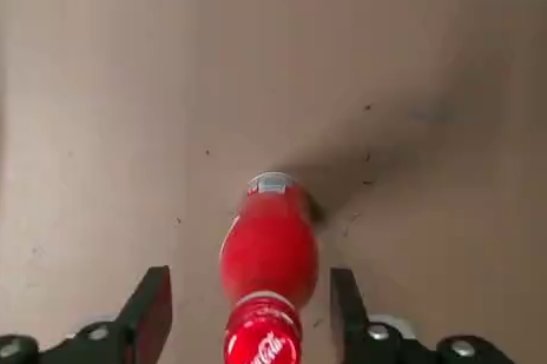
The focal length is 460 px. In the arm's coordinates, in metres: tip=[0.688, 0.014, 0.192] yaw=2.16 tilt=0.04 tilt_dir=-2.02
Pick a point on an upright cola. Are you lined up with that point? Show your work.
Upright cola: at (267, 247)
Going straight down, the gripper lands at: (264, 221)
Offset right in the picture ≈ 0.003 m
Offset up in the picture ≈ -0.007 m
Picture right, in the arm's axes = (cos(yaw), sin(yaw)) = (cos(2.16), sin(2.16)) = (-0.556, 0.831)
Picture up, in the arm's axes = (-sin(yaw), cos(yaw)) = (-0.831, -0.556)
Move = offset right × picture right + offset up × picture up = 0.003 × (-0.556, 0.831) + (-0.007) × (-0.831, -0.556) = (0.004, 0.006) m
Goal = tip + move = (0.688, 0.014) + (0.004, 0.006) = (0.692, 0.020) m
Distance to move = √(0.004² + 0.006²) = 0.007 m
Lined up (within 0.02 m)? 0.007 < 0.02, so yes
